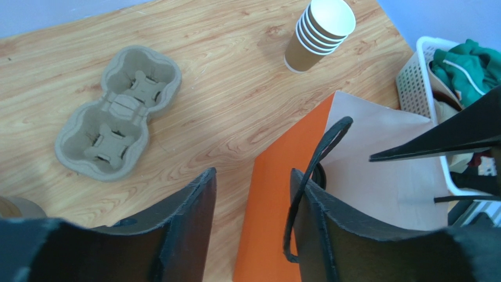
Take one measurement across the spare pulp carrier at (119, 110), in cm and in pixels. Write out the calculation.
Actual size: about 21.2 cm
Opposite edges: (81, 174), (155, 51)
Size in pixels = sqrt((155 - 81)^2 + (174 - 51)^2) = 144 px
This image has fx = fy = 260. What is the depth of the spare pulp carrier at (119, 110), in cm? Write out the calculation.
Distance = focal length * actual size / size in pixels = 260 * 21.2 / 144 = 38.3 cm
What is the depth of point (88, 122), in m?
0.361
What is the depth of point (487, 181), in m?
0.458
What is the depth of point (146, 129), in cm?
36.9
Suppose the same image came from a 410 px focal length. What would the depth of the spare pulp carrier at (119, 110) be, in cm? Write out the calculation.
Distance = focal length * actual size / size in pixels = 410 * 21.2 / 144 = 60.4 cm
